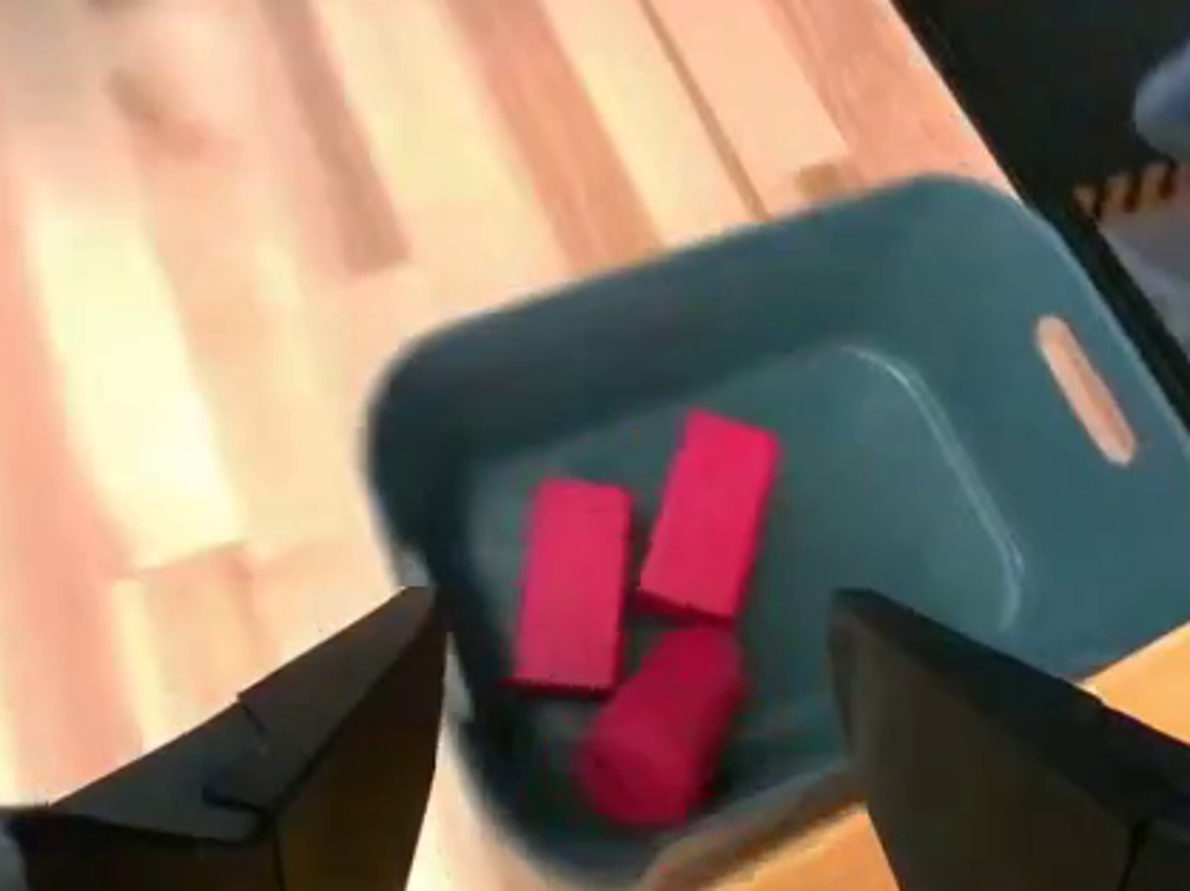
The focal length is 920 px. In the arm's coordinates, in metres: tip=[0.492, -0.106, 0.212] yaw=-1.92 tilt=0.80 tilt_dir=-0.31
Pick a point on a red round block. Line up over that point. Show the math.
Red round block: pixel (659, 727)
Going straight down, the gripper lands at: (620, 799)
Gap right in the picture ~ 0.011 m
Gap up in the picture ~ 0.018 m
Picture right, in the arm's axes = (cos(yaw), sin(yaw)) = (cos(-1.92), sin(-1.92)) = (-0.342, -0.940)
Picture up, in the arm's axes = (-sin(yaw), cos(yaw)) = (0.940, -0.342)
Move = gap right * picture right + gap up * picture up = 0.011 * (-0.342, -0.940) + 0.018 * (0.940, -0.342) = (0.013, -0.016) m
New position = tip + move = (0.492, -0.106) + (0.013, -0.016) = (0.505, -0.122) m
Length of the move = sqrt(0.013**2 + (-0.016)**2) = 0.021 m
Lined up already (within 0.02 m)? 0.021 >= 0.02, so no
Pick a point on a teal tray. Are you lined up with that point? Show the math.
Teal tray: pixel (838, 328)
Going straight down, the gripper lands at: (620, 799)
Gap right in the picture ~ 0.083 m
Gap up in the picture ~ 0.160 m
Picture right, in the arm's axes = (cos(yaw), sin(yaw)) = (cos(-1.92), sin(-1.92)) = (-0.342, -0.940)
Picture up, in the arm's axes = (-sin(yaw), cos(yaw)) = (0.940, -0.342)
Move = gap right * picture right + gap up * picture up = 0.083 * (-0.342, -0.940) + 0.160 * (0.940, -0.342) = (0.122, -0.133) m
New position = tip + move = (0.492, -0.106) + (0.122, -0.133) = (0.614, -0.239) m
Length of the move = sqrt(0.122**2 + (-0.133)**2) = 0.180 m
Lined up (within 0.02 m)? 0.180 >= 0.02, so no
